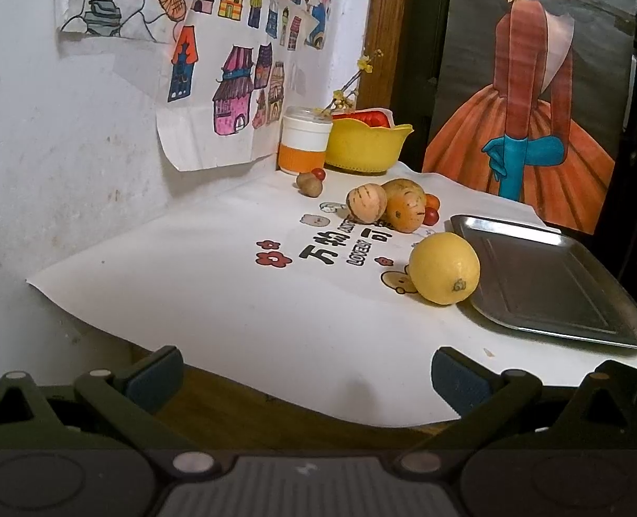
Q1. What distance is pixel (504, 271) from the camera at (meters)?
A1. 0.385 meters

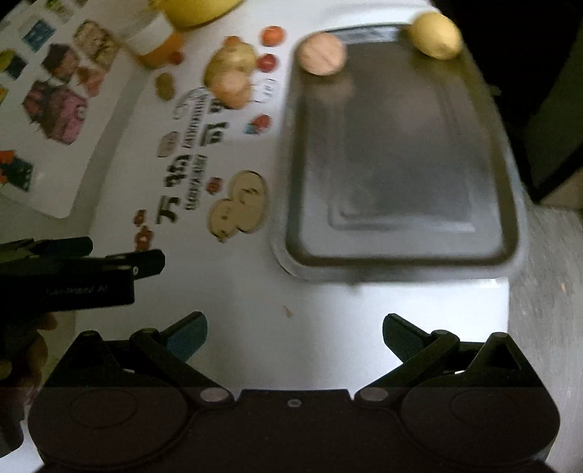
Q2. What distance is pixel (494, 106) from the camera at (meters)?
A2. 0.175 meters

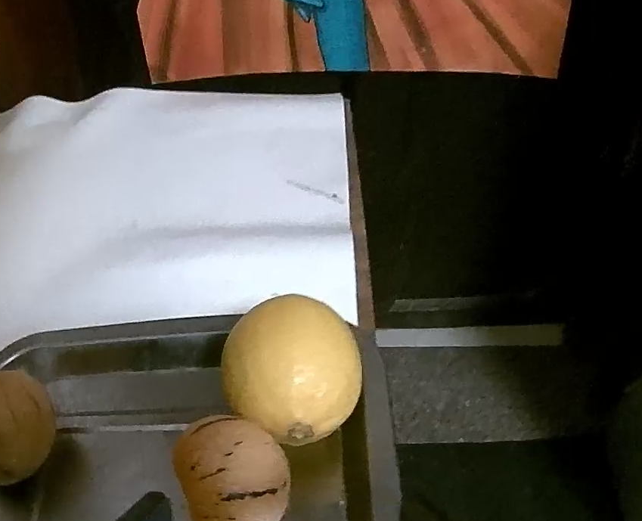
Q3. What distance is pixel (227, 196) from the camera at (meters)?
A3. 0.377 meters

